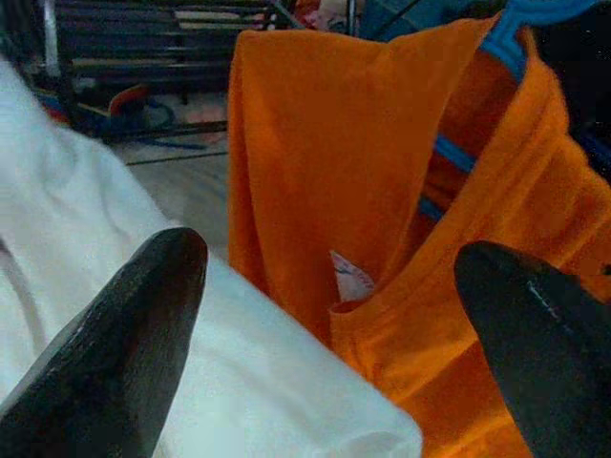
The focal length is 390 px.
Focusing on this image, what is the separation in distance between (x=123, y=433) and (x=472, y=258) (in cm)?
8.3

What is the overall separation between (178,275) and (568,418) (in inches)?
3.00

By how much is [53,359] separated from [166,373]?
0.02 metres

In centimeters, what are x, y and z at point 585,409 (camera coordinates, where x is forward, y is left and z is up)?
(6.2, -4.4, -2.9)

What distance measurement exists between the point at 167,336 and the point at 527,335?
2.71 inches

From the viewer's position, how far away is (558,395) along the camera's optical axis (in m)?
0.07

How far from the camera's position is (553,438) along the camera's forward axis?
2.68 inches

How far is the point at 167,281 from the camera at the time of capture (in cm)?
7.6

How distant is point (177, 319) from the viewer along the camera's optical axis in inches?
3.16

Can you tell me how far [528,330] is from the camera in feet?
0.24

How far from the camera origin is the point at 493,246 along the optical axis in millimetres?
92

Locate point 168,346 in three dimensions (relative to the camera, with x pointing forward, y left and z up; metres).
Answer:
(0.076, 0.027, -0.023)

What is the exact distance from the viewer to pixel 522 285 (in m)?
0.08

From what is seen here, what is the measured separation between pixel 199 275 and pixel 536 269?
0.250 ft

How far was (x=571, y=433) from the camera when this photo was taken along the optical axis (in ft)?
0.21

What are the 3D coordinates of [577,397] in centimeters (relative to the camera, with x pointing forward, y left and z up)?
(6.2, -4.4, -2.7)

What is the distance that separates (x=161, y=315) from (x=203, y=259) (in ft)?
0.10

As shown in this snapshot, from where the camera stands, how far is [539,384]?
7.1cm

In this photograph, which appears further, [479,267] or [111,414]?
[479,267]

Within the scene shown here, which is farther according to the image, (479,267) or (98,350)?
(479,267)
